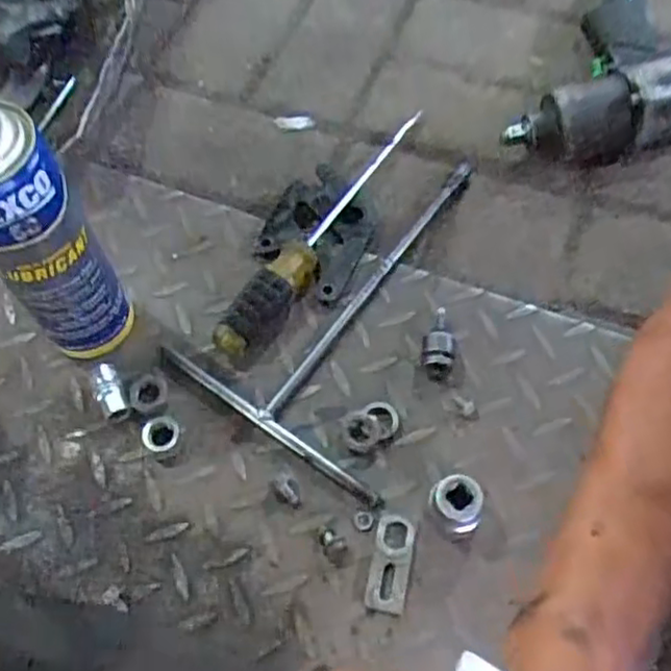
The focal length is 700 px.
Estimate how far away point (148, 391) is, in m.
0.50
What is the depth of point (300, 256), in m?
0.55
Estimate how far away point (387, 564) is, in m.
0.45
